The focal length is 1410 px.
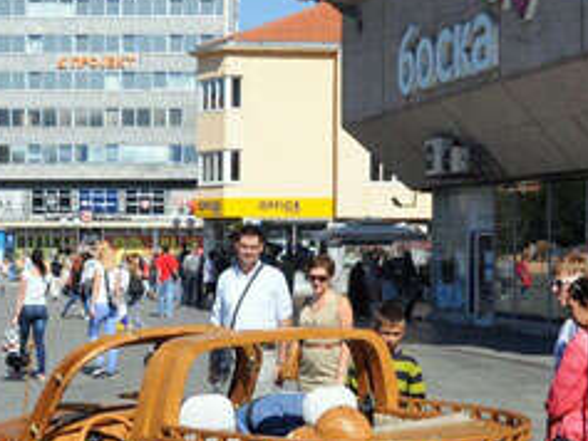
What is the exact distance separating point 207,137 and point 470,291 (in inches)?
1072

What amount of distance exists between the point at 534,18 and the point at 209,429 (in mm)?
18050

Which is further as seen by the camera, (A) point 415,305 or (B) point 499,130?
(A) point 415,305

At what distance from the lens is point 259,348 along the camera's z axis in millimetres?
6987

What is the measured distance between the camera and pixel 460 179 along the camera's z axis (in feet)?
99.7

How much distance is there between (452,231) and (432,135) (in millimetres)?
4663

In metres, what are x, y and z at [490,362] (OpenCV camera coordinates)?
(3.10, 2.25, 22.10)

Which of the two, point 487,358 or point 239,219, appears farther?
point 239,219

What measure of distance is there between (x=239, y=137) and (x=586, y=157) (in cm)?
3303

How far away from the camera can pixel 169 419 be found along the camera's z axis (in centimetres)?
545

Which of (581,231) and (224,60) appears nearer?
(581,231)

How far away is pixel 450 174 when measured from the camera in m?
28.5

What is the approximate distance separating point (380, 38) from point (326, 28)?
1096 inches

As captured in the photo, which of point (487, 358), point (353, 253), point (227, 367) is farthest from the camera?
point (353, 253)

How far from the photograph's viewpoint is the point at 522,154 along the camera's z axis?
87.9 ft

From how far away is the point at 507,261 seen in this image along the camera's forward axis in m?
30.1

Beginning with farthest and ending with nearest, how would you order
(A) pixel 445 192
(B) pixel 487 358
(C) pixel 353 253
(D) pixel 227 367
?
1. (C) pixel 353 253
2. (A) pixel 445 192
3. (B) pixel 487 358
4. (D) pixel 227 367

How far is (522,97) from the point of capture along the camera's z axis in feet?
79.1

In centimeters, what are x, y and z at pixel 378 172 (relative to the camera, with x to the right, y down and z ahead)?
(342, -195, 5722)

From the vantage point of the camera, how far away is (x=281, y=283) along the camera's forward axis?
389 inches

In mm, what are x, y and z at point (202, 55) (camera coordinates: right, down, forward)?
(-3631, -6571, 57701)

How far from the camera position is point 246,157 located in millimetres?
56851

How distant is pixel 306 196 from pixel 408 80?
94.7ft
